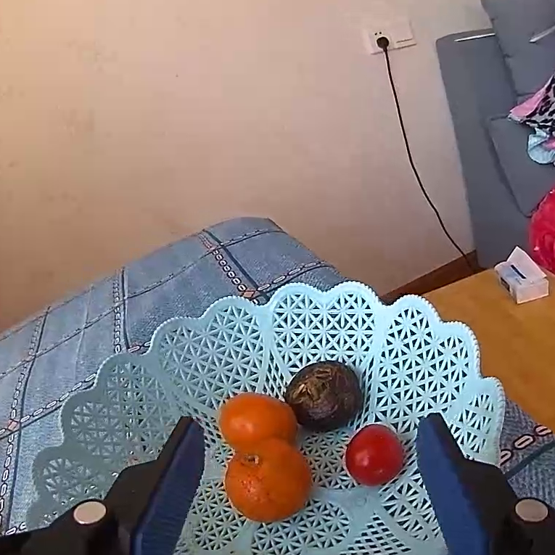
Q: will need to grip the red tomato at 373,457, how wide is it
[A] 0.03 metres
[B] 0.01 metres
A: A
